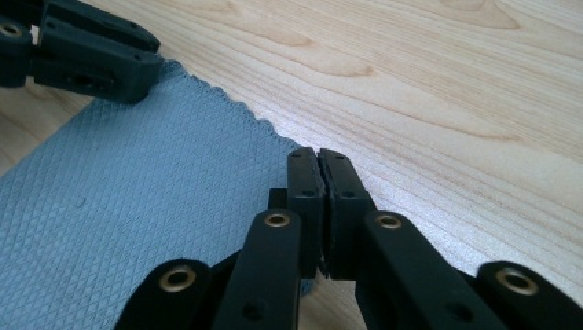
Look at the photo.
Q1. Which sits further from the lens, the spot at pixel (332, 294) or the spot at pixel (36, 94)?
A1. The spot at pixel (36, 94).

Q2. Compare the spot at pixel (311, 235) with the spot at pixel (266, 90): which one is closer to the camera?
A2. The spot at pixel (311, 235).

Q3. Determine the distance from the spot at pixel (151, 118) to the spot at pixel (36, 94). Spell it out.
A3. Seven centimetres.

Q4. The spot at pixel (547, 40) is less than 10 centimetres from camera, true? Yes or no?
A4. No.

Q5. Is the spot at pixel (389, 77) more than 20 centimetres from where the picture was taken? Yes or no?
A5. No.

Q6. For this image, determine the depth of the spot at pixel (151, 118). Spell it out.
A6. Twelve centimetres.

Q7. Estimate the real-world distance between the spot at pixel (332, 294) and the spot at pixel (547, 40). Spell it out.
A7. Fifteen centimetres.

